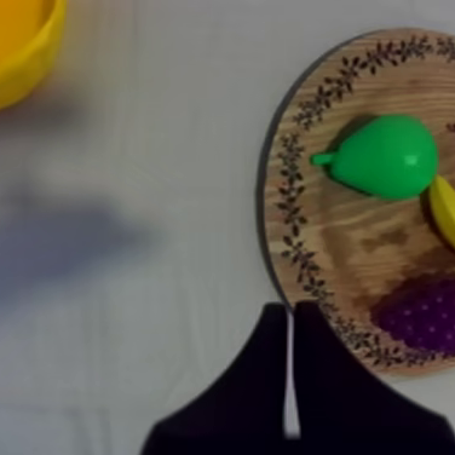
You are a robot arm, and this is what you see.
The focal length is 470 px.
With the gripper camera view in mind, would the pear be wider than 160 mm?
no
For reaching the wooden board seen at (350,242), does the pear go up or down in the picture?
down
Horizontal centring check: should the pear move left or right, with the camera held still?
left
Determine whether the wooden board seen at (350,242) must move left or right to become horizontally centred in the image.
left
